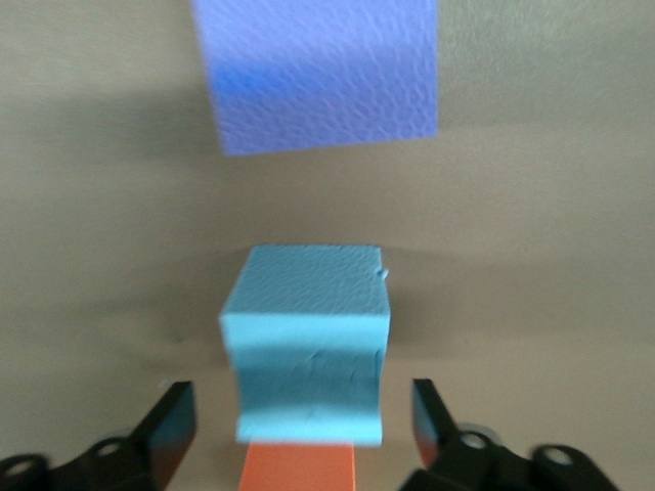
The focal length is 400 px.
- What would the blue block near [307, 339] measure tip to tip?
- Maybe 8.6 cm.
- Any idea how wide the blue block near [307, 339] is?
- About 6.0 cm.
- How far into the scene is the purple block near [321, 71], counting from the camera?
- The depth is 15.5 cm.
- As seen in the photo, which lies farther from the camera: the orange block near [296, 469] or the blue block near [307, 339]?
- The orange block is more distant.
